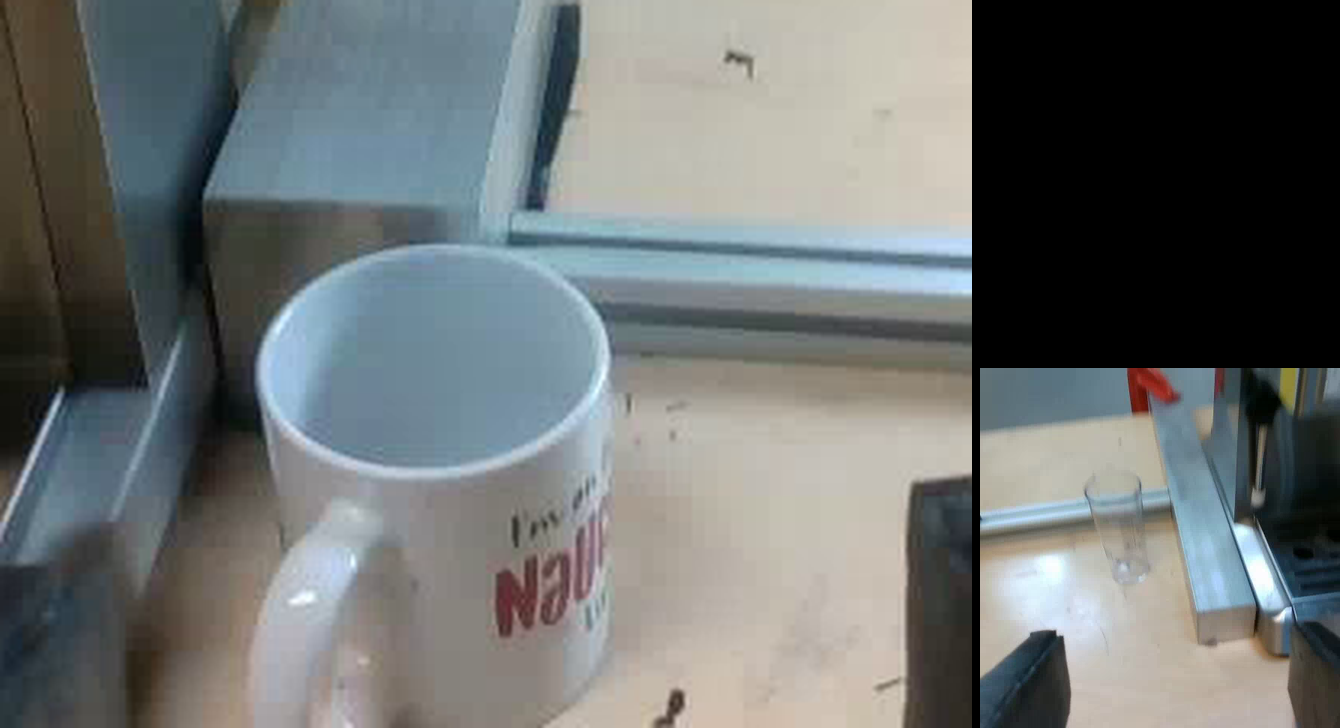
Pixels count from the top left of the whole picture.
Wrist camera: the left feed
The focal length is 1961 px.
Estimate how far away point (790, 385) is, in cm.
57.0
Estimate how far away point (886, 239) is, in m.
0.57
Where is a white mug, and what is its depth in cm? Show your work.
Pixel: (449, 529)
Endpoints: (284, 528), (606, 528)
Span in the image = 606 − 284 = 322 px
Physical span ≈ 7.4 cm
Depth = focal length × physical span ÷ span in the image = 1961 × 7.4 ÷ 322 = 45.1 cm
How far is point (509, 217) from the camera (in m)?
0.59
